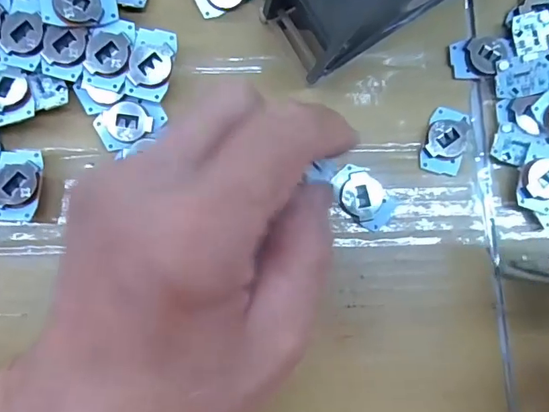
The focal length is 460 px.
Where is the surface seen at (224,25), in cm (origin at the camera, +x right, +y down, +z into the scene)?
(-2.3, -8.3, 21.0)

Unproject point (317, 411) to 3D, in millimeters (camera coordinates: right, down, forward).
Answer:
(17, 85, 197)

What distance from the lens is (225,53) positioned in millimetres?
209

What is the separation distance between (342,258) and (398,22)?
0.370 ft

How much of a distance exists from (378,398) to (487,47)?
16.1 cm

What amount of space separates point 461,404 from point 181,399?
139 millimetres

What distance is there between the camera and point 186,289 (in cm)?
10.7

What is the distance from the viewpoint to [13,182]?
0.595ft

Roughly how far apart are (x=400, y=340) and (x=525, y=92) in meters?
0.123

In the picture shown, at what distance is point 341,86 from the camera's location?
213 mm

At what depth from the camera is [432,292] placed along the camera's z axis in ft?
0.690

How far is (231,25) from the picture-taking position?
0.210 meters

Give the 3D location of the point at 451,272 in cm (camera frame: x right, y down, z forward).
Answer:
(7.7, 2.9, 21.0)

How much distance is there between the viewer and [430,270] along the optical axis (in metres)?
0.210

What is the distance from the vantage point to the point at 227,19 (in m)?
0.210

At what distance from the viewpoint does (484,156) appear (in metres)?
0.216

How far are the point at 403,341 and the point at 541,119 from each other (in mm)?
114

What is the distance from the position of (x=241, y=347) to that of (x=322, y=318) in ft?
0.261
